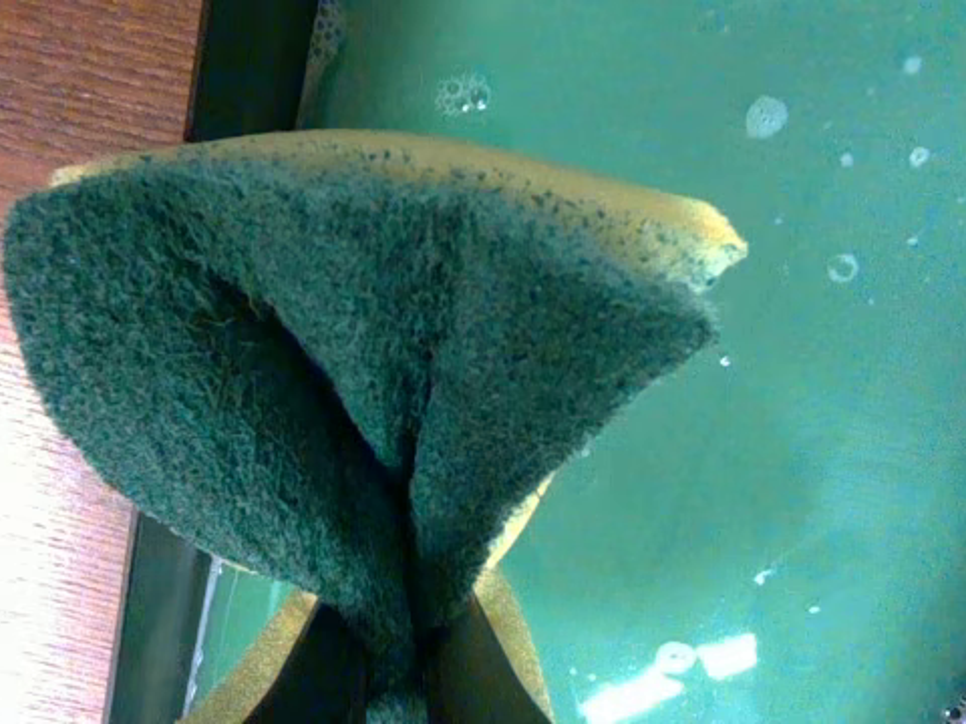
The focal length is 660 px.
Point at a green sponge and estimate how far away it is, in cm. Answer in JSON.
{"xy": [347, 318], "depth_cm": 6.7}
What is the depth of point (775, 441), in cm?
13.5
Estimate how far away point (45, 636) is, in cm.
16.2
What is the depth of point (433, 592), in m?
0.072
